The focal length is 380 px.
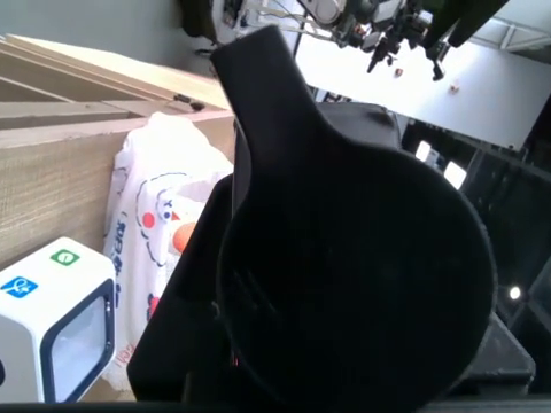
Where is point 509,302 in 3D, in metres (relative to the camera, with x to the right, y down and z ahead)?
(2.219, 0.912, 3.579)

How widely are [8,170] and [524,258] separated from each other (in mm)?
4179

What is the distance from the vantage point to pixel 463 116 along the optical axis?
3.832m

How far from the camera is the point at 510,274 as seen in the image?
363.8 cm

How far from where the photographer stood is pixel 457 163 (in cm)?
469.9

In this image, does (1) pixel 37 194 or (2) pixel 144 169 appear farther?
(2) pixel 144 169

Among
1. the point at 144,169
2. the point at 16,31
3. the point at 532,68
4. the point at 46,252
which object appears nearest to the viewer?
the point at 46,252

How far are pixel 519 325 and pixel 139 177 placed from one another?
12.956ft

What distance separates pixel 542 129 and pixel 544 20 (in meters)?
1.077

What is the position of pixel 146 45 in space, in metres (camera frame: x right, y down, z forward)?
(-0.594, -0.743, 1.703)

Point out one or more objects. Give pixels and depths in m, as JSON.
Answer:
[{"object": "scanner", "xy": [38, 327], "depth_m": 0.237}, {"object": "packet", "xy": [145, 216], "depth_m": 0.347}]

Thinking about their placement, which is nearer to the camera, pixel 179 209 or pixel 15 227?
pixel 15 227

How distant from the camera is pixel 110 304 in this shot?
1.052 ft

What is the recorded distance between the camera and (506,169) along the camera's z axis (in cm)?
409.4

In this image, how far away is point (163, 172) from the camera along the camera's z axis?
35.9 centimetres

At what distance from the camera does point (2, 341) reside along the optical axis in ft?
0.781

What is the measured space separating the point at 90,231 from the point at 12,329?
0.142 metres

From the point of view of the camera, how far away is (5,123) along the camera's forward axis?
13.62 inches
